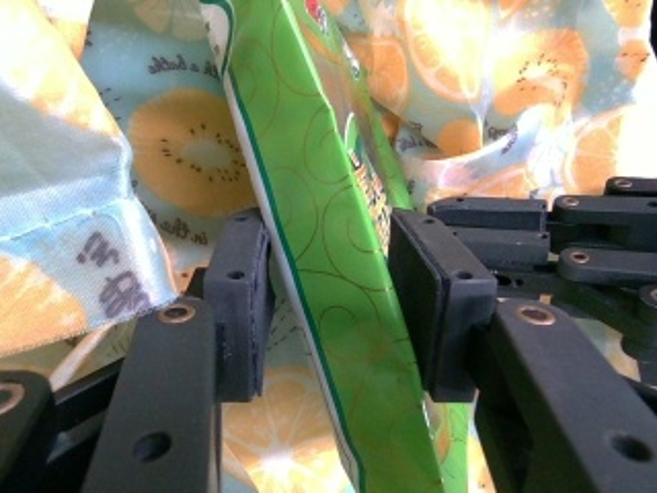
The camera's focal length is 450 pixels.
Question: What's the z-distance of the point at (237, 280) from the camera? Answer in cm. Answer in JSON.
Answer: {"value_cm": 7.6}

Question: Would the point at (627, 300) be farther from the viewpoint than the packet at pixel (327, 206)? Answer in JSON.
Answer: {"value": true}

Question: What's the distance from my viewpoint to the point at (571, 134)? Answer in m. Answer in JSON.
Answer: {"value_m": 0.183}

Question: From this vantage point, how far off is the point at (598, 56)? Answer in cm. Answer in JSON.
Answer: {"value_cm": 17.5}

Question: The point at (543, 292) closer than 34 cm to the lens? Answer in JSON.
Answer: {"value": true}

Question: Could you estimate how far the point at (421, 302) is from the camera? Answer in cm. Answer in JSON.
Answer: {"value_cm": 8.4}

